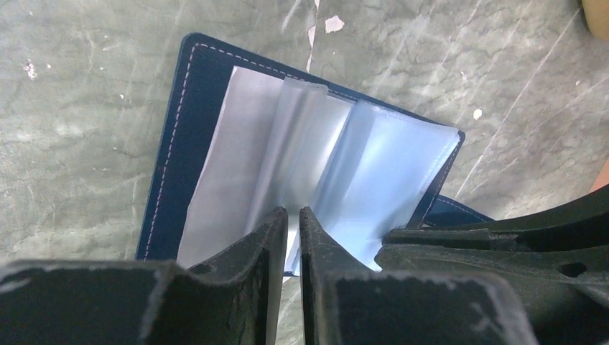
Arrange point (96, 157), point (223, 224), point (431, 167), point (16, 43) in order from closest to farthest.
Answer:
point (16, 43) < point (96, 157) < point (223, 224) < point (431, 167)

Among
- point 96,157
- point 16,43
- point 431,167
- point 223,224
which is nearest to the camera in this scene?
point 16,43

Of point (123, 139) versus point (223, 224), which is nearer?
point (123, 139)

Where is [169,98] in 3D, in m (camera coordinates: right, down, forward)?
(-0.049, -0.027, 0.112)

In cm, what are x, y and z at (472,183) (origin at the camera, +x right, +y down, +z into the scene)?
(11.6, 0.6, 21.1)

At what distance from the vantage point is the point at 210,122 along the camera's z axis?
0.120 m

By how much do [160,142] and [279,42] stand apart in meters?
0.060

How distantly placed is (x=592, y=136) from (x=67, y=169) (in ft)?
1.174

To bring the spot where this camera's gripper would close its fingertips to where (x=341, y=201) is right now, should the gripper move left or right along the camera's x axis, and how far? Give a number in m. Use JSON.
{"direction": "right", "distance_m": 0.025}

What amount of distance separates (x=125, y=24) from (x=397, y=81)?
0.382 ft

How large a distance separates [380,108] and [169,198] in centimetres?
10.3

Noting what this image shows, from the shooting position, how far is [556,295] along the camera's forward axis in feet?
0.412

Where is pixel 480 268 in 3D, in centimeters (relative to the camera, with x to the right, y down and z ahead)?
(7.9, 4.2, 13.7)

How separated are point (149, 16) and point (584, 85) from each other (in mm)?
281

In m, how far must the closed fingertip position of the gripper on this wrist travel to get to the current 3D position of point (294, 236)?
0.015

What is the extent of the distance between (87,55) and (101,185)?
1.79 inches

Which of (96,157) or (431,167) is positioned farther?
(431,167)

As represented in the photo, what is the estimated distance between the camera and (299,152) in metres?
0.136

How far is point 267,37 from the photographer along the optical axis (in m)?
0.118

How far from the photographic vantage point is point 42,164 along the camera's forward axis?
10.4 centimetres

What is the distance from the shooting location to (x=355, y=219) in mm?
163

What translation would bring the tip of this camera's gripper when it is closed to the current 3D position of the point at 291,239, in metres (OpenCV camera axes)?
(0.000, 0.015, 0.007)

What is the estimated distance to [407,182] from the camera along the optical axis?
169mm

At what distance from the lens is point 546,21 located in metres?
0.179

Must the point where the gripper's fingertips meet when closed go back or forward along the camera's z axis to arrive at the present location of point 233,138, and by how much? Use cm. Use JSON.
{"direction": "back", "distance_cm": 2.4}

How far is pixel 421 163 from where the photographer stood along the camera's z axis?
16.8 centimetres

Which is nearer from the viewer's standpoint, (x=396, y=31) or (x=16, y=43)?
(x=16, y=43)
